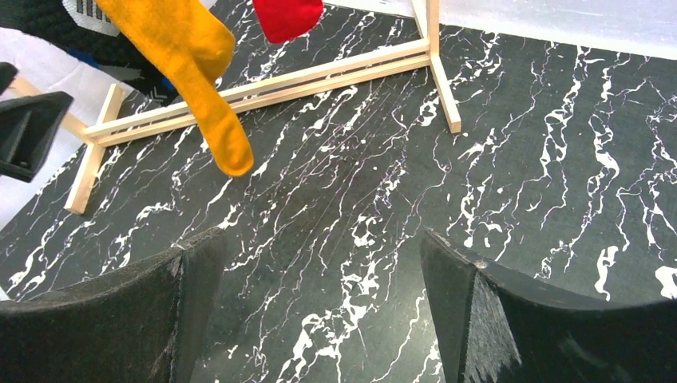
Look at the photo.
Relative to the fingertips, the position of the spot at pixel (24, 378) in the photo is lower.
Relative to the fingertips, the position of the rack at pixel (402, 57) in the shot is higher.
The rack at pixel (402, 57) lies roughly 44.5cm from the fingertips.
